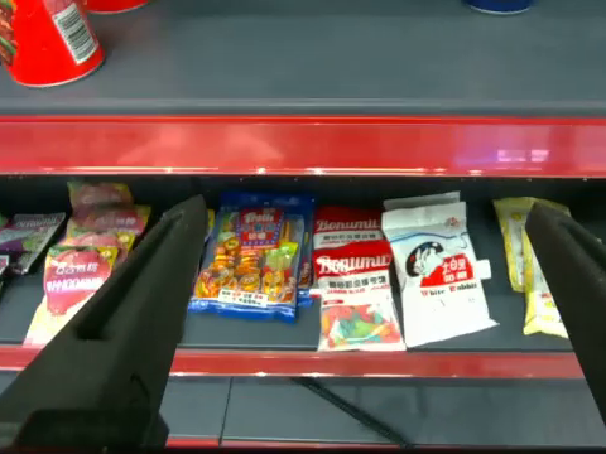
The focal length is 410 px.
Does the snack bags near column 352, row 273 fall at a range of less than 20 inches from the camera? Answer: nope
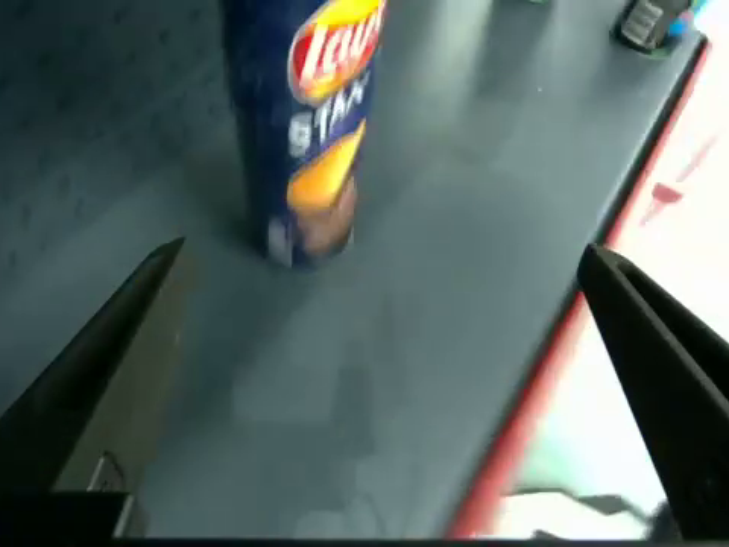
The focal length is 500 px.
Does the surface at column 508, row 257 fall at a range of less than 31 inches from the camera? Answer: yep
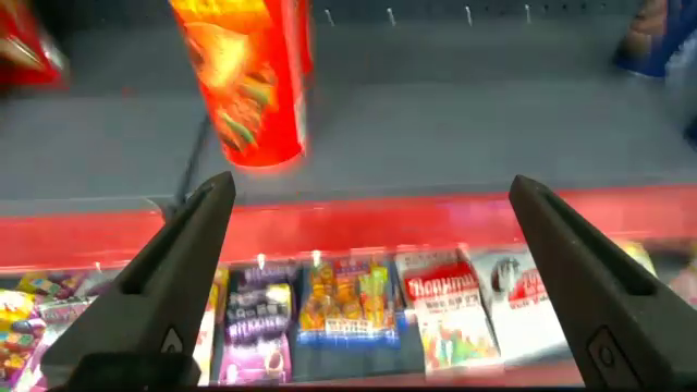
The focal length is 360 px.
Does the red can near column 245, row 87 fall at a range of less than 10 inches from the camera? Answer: yep
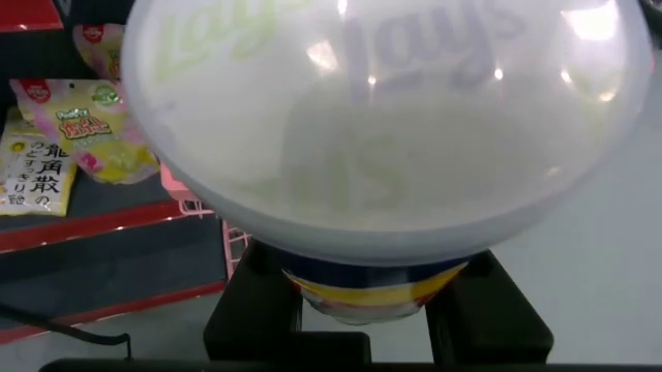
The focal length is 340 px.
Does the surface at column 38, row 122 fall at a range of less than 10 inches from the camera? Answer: nope
